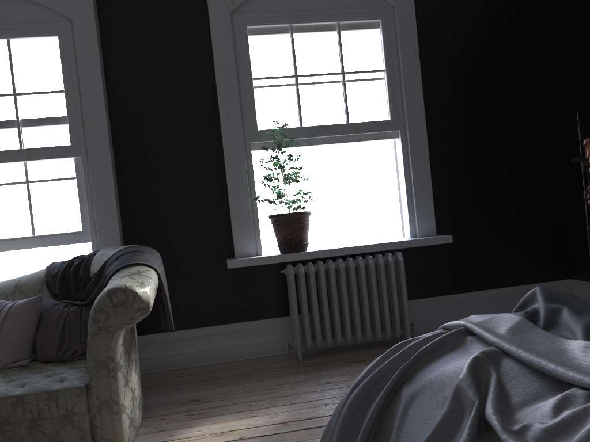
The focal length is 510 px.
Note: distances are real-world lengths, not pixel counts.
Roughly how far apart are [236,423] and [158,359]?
1.56 metres

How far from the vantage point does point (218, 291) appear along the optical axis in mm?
4531

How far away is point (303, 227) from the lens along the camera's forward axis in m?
4.34

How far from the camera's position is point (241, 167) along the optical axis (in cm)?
441

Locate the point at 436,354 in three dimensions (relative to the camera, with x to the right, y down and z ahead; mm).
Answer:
(544, 476, 1963)

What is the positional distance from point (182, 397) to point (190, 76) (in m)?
2.68

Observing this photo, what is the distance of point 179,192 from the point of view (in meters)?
4.47

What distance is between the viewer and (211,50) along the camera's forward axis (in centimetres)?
450

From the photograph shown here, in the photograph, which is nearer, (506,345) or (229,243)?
(506,345)

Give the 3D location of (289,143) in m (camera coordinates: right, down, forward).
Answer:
(-0.05, -0.77, 4.45)

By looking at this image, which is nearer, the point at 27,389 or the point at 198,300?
the point at 27,389

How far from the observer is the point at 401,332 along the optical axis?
4.47 metres

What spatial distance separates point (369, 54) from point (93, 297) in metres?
3.12

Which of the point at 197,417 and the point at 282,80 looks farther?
the point at 282,80

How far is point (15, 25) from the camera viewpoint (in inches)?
164

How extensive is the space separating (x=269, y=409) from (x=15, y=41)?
140 inches

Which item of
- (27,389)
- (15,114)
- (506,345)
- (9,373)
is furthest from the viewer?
(15,114)

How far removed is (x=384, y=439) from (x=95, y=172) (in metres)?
3.34

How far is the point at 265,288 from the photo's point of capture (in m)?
4.59

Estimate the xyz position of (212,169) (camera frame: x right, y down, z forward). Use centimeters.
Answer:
(-73, -55, 451)

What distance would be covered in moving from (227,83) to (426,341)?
3077 mm

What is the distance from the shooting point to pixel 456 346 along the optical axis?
6.49 feet

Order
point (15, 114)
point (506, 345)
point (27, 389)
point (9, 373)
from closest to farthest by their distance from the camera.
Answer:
point (506, 345) → point (27, 389) → point (9, 373) → point (15, 114)
